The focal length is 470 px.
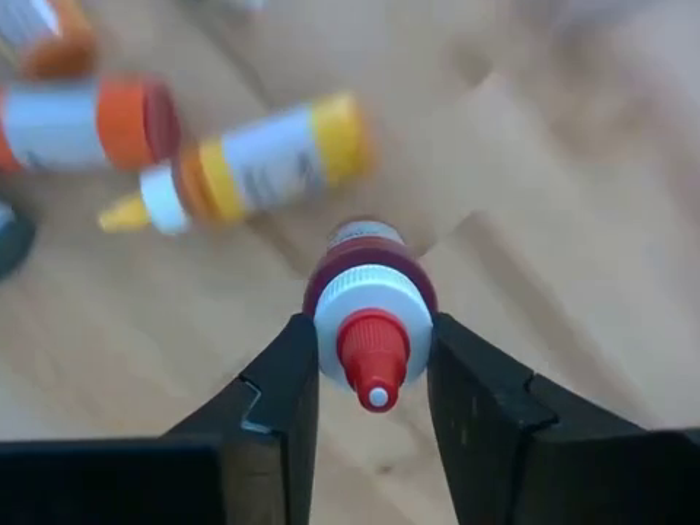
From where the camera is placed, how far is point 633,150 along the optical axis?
0.231m

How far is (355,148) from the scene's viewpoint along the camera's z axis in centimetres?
19.0

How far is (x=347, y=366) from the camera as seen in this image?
88 millimetres

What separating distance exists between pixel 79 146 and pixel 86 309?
0.082m

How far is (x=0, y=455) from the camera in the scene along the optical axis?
0.033 meters

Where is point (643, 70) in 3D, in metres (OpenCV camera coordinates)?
(0.139, -0.090, 0.225)

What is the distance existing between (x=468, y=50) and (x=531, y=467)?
0.664ft

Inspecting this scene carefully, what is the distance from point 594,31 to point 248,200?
177 mm

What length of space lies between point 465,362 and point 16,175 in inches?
8.90

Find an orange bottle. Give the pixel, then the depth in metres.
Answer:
(48,123), 0.182 metres

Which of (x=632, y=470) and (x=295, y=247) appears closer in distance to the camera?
(x=632, y=470)

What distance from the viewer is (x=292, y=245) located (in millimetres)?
227

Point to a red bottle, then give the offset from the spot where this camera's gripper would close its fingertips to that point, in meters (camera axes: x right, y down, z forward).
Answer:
(371, 293), offset (-0.003, -0.012, -0.014)

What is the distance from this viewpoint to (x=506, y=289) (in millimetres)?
238

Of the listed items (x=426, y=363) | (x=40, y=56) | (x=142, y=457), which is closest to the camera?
(x=142, y=457)

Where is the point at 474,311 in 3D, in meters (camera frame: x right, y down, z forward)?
(0.062, 0.024, 0.239)

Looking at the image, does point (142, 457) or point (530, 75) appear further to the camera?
point (530, 75)

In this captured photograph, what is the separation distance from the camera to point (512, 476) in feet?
0.218

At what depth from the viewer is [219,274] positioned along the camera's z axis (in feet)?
0.746
